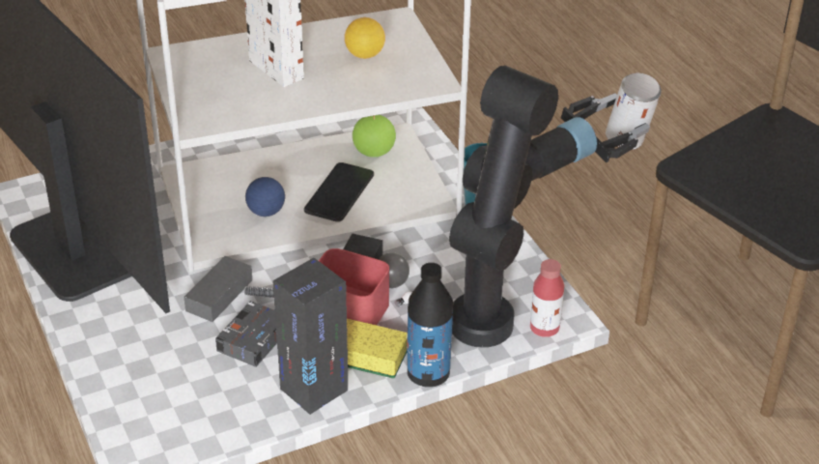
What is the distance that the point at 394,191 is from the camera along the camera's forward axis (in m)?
2.44

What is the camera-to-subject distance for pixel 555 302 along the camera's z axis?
7.045 feet

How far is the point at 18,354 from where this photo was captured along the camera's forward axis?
10.818 ft

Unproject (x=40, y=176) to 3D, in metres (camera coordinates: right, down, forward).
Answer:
(-0.646, -0.097, 2.488)

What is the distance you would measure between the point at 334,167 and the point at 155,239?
0.54 m

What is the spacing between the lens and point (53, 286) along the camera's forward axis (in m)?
2.25

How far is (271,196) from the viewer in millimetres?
2343

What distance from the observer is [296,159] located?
8.231ft

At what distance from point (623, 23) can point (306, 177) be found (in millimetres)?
2229

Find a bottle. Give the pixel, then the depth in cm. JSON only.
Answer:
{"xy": [547, 300], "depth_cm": 214.3}

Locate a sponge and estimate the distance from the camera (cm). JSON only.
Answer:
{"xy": [375, 348], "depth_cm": 211.7}

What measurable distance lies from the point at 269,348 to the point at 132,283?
0.908ft

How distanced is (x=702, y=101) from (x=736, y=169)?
41.58 inches

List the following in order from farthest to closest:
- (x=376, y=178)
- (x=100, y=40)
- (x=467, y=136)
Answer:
(x=100, y=40)
(x=467, y=136)
(x=376, y=178)

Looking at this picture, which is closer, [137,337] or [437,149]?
[137,337]

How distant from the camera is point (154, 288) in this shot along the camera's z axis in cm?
209.1

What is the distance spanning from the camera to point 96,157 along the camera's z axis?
2.08 meters

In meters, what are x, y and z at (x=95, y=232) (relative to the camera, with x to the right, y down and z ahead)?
(-0.491, 0.001, 2.226)

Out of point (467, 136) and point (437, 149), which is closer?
point (437, 149)
